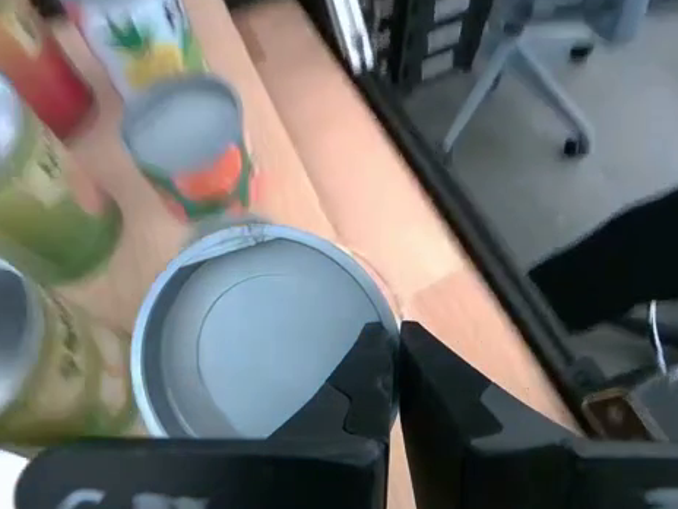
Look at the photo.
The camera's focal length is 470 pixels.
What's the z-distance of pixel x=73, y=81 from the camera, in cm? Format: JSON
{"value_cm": 29.5}
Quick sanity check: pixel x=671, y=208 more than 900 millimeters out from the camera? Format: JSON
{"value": false}
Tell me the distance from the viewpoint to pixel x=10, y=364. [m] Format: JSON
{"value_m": 0.153}
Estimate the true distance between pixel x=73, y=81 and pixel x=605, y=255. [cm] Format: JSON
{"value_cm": 76.0}
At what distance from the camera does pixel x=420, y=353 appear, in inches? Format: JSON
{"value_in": 3.4}
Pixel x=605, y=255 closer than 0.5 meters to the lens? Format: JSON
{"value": false}
